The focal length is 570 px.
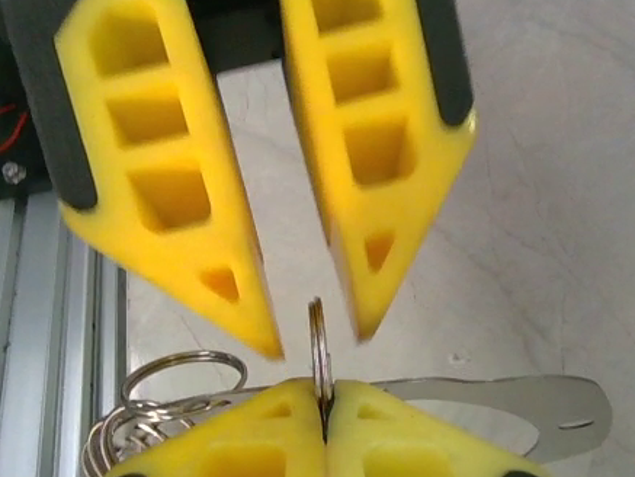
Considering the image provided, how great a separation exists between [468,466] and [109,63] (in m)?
0.075

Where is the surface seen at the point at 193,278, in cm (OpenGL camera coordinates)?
(-1.8, -0.6, -8.6)

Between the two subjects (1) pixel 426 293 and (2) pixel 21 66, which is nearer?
(2) pixel 21 66

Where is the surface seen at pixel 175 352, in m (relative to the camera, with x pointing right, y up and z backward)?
(-0.073, -0.058, -0.297)

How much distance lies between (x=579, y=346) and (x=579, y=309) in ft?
0.068

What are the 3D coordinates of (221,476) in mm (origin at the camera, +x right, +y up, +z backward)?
(-12, -30, -74)

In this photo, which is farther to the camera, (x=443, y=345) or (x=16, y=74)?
(x=16, y=74)

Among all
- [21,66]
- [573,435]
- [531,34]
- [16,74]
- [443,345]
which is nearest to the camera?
[21,66]

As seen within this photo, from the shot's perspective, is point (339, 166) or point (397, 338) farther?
point (397, 338)

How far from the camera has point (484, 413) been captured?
0.272 m

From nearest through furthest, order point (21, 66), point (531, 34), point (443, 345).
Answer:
point (21, 66) < point (443, 345) < point (531, 34)

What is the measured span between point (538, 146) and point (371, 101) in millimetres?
302

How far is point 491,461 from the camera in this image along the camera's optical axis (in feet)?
0.222

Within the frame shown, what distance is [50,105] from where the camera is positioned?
8.3 cm

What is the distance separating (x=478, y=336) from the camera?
0.292 metres

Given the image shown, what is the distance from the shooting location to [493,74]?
15.42 inches

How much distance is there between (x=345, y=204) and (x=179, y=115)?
0.029 metres

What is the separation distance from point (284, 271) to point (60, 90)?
23.9cm

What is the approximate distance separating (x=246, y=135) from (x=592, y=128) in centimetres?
22.4

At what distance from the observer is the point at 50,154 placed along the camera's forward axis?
0.083 meters

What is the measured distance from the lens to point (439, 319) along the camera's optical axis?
29.8 cm

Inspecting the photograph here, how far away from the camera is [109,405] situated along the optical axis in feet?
0.940

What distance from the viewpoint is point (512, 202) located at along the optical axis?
334 millimetres
